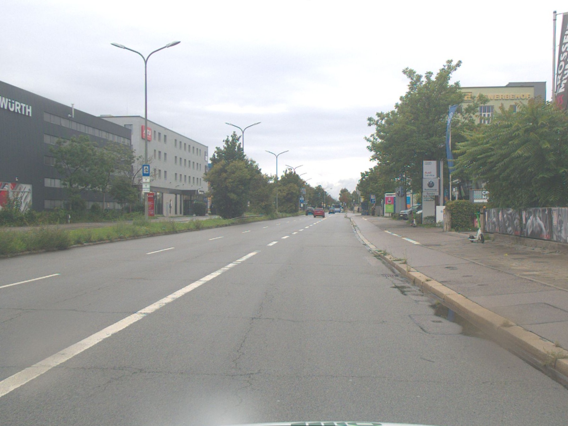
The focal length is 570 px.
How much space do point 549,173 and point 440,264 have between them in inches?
180

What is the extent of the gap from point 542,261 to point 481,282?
4.28 metres

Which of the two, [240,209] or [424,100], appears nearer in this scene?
[424,100]

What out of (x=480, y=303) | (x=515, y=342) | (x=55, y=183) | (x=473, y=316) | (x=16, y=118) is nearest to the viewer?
(x=515, y=342)

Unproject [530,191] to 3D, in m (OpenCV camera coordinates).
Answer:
(7.98, -0.65, 18.30)

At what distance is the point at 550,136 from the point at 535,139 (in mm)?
750

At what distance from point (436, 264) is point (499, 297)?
249 inches

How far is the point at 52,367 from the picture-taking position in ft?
19.6

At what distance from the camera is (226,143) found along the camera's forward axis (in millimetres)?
55873

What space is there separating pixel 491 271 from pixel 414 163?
36777 mm

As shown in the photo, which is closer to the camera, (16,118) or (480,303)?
(480,303)

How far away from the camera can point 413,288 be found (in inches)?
493

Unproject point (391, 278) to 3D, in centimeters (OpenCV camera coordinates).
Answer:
(278, 161, 1473)

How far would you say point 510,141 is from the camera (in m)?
20.1

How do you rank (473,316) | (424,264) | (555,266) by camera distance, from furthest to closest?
(424,264) > (555,266) > (473,316)

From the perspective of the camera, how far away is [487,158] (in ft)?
68.6

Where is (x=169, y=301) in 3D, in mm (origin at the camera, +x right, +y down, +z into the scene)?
(-2046, 1511, 10402)

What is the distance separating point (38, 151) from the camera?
59.5 metres

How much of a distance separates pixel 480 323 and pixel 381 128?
3832 centimetres

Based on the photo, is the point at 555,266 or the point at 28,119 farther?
the point at 28,119

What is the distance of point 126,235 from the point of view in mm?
27130

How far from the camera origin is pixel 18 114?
55.8 m

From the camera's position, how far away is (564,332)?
705 centimetres
